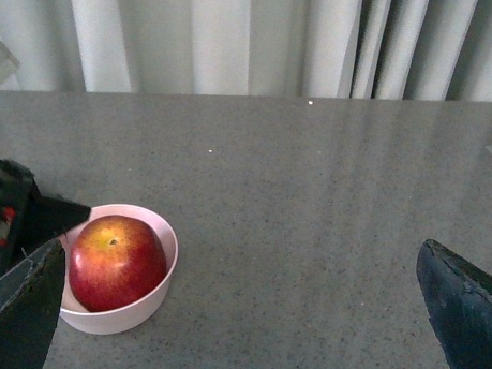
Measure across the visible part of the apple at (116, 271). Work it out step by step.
Actual span ≈ 7.6 cm
Opposite edges: (99, 218), (128, 304)
Span in the image = √((128 − 99)² + (304 − 218)²) = 91 px
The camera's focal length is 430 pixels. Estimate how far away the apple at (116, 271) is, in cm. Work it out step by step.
Depth = focal length × actual span ÷ span in the image = 430 × 7.6 ÷ 91 = 35.9 cm
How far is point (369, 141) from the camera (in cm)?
61.3
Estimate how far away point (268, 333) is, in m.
0.35
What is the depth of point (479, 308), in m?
0.08
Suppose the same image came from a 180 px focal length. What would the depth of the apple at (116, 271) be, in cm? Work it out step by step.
Depth = focal length × actual span ÷ span in the image = 180 × 7.6 ÷ 91 = 15.0 cm
